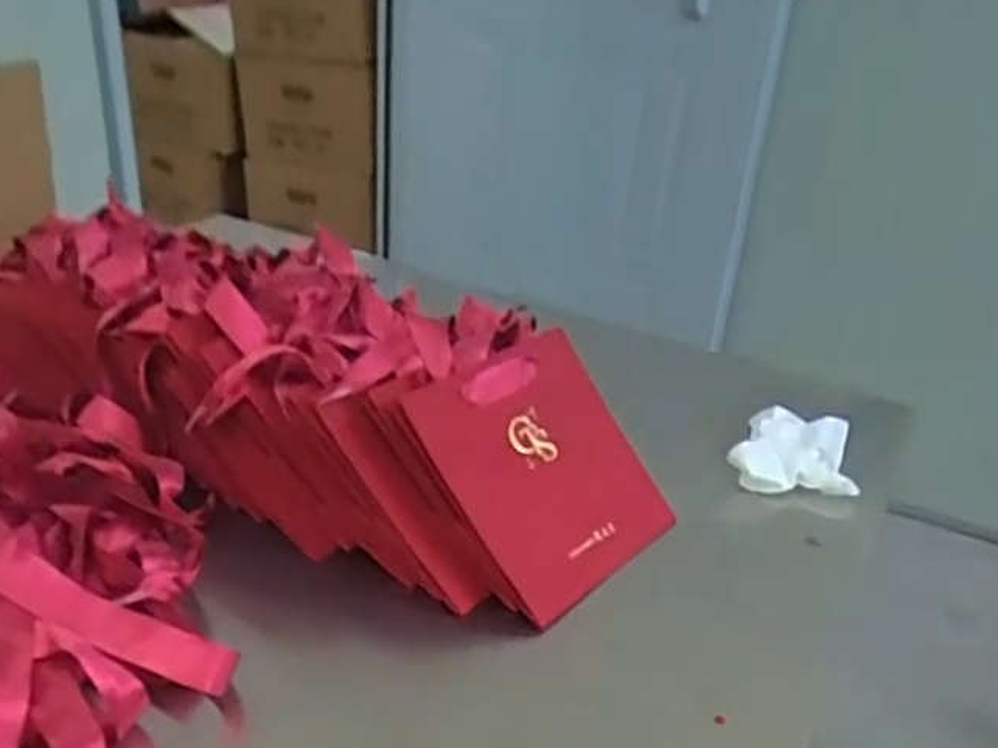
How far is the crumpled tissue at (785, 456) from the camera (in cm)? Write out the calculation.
Opposite edges: (727, 453), (844, 452)
True size ≈ 7.9 cm
Apparent size = √((844 - 727)² + (453 - 452)²) = 117 px
Focal length ≈ 960 px
Distance from the camera = focal length · true size / apparent size = 960 · 7.9 / 117 = 64.8 cm
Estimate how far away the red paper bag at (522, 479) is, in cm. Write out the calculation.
Opposite edges: (411, 391), (548, 628)
True size ≈ 15.6 cm
Apparent size = √((548 - 411)² + (628 - 391)²) = 274 px
Distance from the camera = focal length · true size / apparent size = 960 · 15.6 / 274 = 54.7 cm
